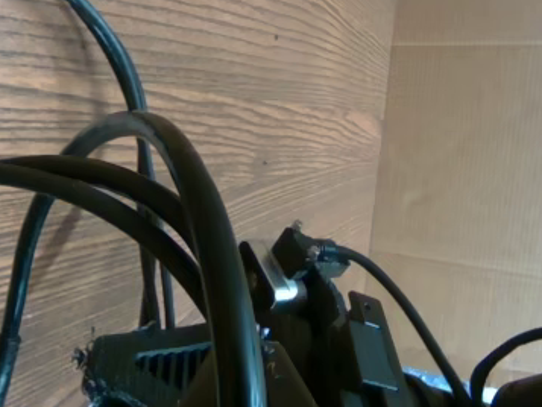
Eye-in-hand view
Input: Depth ordering question: pixel (x=91, y=334) in front of pixel (x=538, y=70) relative to the camera?
Output: Yes
Input: What's the depth of pixel (x=527, y=246) in this frame?
Output: 852 mm
Input: distance from camera to pixel (x=154, y=374)?
Output: 175 mm
Input: How big is the depth gap between pixel (x=125, y=22) and pixel (x=230, y=263)?
Output: 186 mm
Input: what is distance of pixel (x=403, y=161) to the camera
Output: 913 mm
